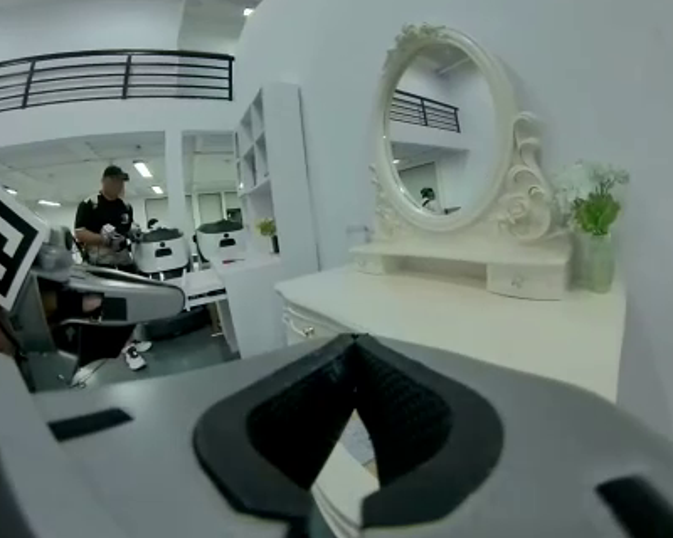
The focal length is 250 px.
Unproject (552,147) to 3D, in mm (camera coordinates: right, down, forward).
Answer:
(529, -271, 440)

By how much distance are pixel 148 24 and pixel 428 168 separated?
4.726m

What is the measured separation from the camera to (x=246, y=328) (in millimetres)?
1450

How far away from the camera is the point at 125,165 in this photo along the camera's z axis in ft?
11.568

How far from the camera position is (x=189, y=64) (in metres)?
2.534

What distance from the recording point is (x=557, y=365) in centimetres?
27.2

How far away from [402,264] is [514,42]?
2.620 feet

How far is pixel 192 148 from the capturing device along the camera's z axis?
12.020 feet

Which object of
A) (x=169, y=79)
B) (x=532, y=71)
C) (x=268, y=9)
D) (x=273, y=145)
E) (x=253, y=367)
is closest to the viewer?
(x=253, y=367)

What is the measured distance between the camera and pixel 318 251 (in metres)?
1.608

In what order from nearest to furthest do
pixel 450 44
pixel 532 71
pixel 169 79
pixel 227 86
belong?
1. pixel 532 71
2. pixel 450 44
3. pixel 169 79
4. pixel 227 86

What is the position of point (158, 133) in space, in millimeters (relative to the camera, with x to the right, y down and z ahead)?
(-2385, -1638, 2651)

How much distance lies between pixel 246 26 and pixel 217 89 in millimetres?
995

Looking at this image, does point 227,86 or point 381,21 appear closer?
point 381,21

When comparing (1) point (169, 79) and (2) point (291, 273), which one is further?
(1) point (169, 79)

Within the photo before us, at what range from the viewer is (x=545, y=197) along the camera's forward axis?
18.32 inches

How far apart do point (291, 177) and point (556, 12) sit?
1456mm

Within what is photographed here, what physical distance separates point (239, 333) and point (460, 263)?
1.229 meters

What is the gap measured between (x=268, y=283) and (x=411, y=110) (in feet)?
3.895

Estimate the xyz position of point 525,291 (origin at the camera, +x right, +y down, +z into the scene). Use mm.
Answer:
(403, 67, 472)

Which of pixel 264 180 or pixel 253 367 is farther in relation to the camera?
pixel 264 180

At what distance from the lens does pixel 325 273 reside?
1075mm

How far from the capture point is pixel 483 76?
1.648ft
